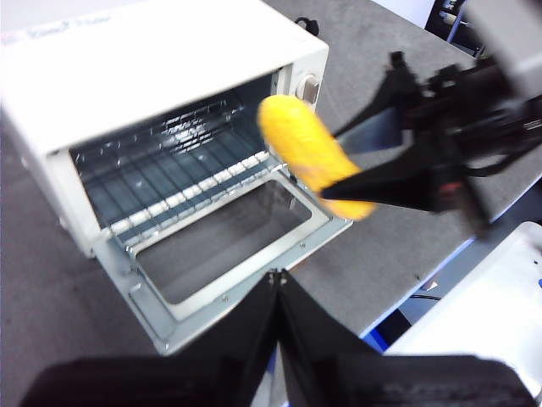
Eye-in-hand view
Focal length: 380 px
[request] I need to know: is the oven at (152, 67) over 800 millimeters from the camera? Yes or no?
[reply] No
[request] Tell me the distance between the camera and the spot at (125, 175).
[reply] 514 millimeters
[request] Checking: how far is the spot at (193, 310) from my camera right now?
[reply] 414 millimeters
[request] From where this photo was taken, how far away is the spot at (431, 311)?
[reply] 485 millimeters
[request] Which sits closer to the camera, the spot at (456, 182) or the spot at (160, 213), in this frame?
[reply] The spot at (456, 182)
